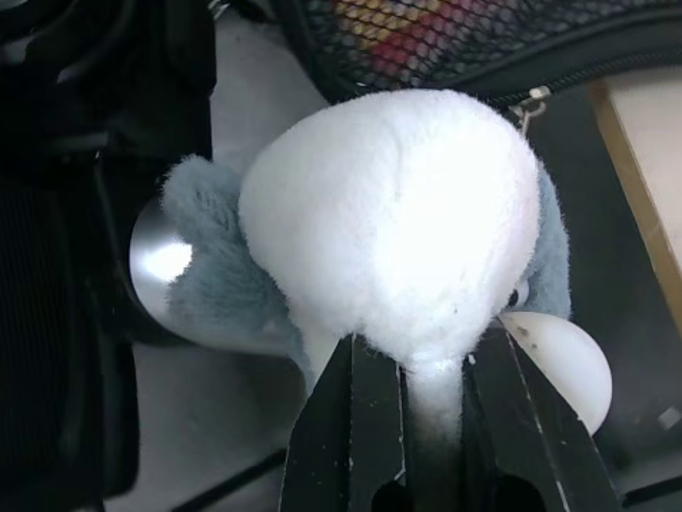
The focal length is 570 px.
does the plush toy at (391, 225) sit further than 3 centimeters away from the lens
Yes.

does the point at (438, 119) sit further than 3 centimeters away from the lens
Yes.

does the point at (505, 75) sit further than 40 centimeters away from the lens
No.

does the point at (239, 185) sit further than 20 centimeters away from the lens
No.

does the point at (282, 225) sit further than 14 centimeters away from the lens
No.

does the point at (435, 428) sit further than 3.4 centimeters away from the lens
Yes.

